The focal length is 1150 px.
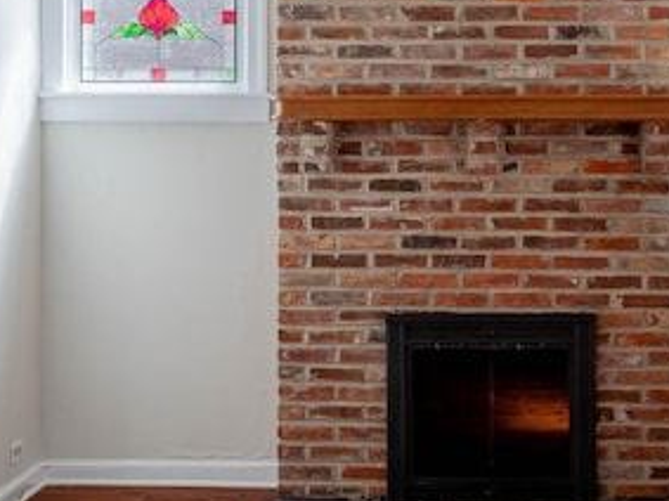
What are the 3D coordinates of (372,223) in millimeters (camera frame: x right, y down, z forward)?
(147, -104, 4408)

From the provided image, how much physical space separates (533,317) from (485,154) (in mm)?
643

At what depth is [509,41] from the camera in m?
4.24

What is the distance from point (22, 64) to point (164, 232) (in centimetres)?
84

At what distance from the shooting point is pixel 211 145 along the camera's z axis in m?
4.71

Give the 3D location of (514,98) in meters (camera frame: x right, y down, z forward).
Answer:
(0.65, -0.55, 4.10)

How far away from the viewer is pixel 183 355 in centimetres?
480

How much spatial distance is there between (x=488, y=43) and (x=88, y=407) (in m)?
2.19

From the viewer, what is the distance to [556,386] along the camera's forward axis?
4.32 metres

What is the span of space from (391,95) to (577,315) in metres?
1.08

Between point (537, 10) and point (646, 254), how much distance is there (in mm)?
1008

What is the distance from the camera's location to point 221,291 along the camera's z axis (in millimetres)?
4759

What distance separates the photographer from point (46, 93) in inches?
188

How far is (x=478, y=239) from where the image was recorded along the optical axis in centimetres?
434

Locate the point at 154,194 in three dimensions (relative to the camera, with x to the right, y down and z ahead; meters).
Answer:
(-0.71, -0.23, 4.77)

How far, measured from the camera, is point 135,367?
190 inches

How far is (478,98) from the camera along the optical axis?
4.11m

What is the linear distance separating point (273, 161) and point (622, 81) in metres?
1.44
